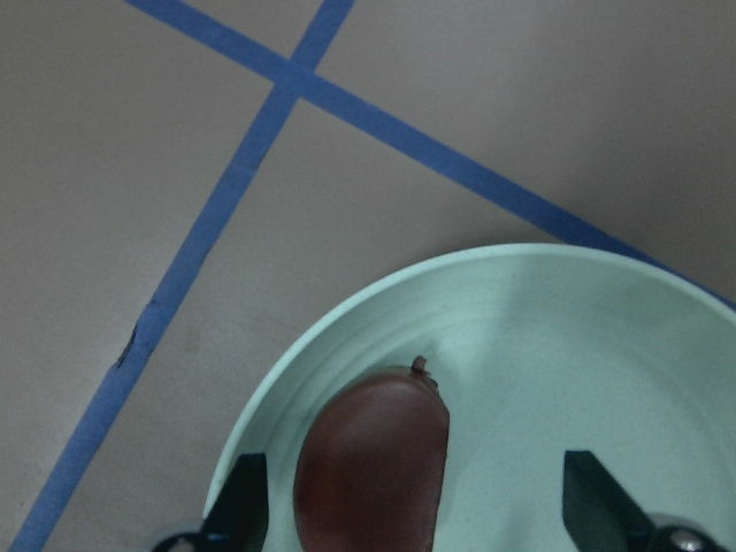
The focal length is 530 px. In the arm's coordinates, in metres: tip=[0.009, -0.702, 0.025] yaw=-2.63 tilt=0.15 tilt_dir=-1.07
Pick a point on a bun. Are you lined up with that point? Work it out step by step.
Bun: at (370, 465)
Where the gripper would land: (412, 468)
Error right in the image ≈ -0.014 m
Error up in the image ≈ 0.006 m
Image right, in the arm's axes = (cos(yaw), sin(yaw)) = (cos(-2.63), sin(-2.63)) = (-0.872, -0.490)
Image up, in the arm's axes = (-sin(yaw), cos(yaw)) = (0.490, -0.872)
Move = error right × image right + error up × image up = -0.014 × (-0.872, -0.490) + 0.006 × (0.490, -0.872) = (0.015, 0.002) m
Goal = tip + move = (0.009, -0.702) + (0.015, 0.002) = (0.024, -0.700) m
Length of the move = √(0.015² + 0.002²) = 0.015 m
Lined up (within 0.02 m)? 0.015 < 0.02, so yes
